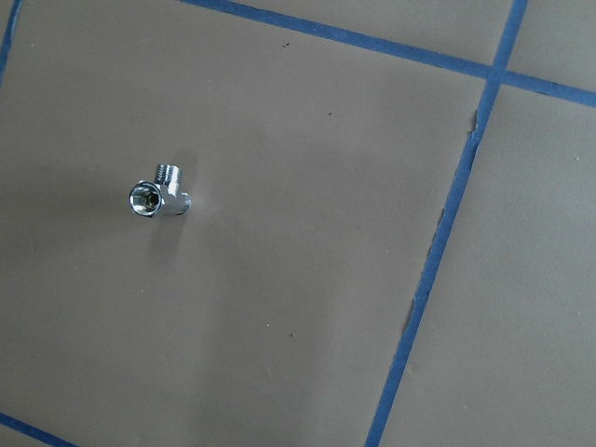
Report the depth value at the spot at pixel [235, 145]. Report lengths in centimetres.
34.6cm
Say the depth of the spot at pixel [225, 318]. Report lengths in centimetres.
34.9cm
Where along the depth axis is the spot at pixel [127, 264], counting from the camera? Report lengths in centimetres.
36.1cm
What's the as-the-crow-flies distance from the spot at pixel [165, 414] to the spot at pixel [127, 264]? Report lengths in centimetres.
12.9cm
